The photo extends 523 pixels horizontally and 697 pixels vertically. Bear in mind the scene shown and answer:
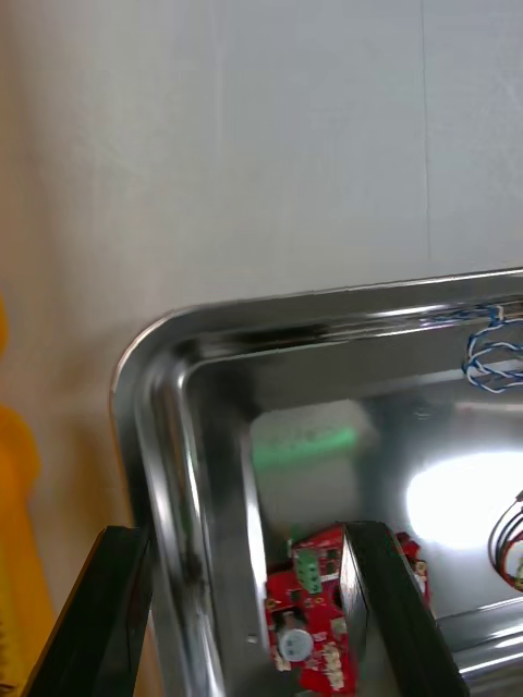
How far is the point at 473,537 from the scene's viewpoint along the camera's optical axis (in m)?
0.245

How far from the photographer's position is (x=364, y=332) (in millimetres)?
210

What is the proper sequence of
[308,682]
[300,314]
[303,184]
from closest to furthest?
[300,314]
[303,184]
[308,682]

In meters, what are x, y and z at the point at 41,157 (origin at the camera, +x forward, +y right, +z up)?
(0.176, -0.087, 0.075)

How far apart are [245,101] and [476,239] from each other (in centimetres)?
13.1

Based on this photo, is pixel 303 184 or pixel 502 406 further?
pixel 502 406

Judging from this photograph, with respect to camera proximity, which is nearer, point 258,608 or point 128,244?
point 128,244

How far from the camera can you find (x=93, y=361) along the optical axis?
194 mm

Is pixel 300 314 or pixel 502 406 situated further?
pixel 502 406

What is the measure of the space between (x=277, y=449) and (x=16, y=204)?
16.1 centimetres

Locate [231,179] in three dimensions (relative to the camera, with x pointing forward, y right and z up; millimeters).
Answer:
(190, -9, 71)

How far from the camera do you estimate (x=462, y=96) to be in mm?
201

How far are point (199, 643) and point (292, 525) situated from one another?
78mm

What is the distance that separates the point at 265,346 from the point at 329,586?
0.436 ft

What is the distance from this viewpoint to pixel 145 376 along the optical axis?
0.554 feet

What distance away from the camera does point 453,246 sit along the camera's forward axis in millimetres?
213

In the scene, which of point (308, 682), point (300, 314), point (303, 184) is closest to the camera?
point (300, 314)

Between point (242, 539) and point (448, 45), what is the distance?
259 mm

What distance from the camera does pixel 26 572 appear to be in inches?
7.01

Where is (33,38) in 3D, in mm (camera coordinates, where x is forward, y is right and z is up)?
(168, -87, 119)

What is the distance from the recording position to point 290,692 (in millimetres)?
240

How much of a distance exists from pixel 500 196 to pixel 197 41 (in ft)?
0.528

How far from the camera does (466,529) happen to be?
0.798 ft
